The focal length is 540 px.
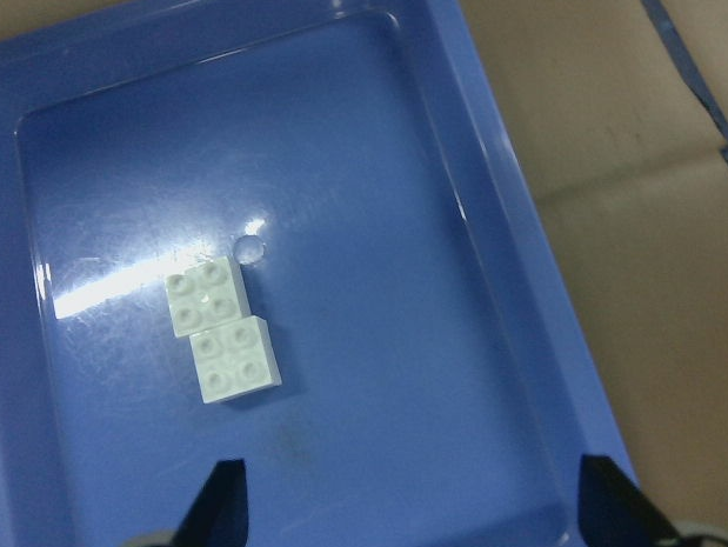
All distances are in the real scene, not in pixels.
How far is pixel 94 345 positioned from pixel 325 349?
0.12 metres

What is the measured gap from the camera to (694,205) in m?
0.26

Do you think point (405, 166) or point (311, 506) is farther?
point (405, 166)

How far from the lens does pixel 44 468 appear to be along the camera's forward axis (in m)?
0.25

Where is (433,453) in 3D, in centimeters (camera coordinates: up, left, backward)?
(-8.2, -3.2, -24.7)

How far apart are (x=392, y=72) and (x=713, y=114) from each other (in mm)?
166

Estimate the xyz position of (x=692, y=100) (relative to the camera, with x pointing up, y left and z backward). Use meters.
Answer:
(0.089, -0.168, -0.274)

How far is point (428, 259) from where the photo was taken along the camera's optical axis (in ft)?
0.87

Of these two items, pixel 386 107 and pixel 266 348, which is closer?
pixel 266 348

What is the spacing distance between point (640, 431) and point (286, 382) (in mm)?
163

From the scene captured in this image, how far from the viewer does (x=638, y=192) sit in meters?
0.27

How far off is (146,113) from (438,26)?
16.1 cm

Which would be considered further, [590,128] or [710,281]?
[590,128]

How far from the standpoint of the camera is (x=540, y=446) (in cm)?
24.3

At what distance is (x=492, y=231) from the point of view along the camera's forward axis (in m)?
0.25

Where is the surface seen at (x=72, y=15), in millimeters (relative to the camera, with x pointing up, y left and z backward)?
(149, 169, -315)

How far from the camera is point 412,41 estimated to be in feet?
0.94

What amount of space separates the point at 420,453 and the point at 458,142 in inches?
5.82

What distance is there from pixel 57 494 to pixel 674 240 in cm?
31.5

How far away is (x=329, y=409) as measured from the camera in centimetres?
25.5

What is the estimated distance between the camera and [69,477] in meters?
0.26
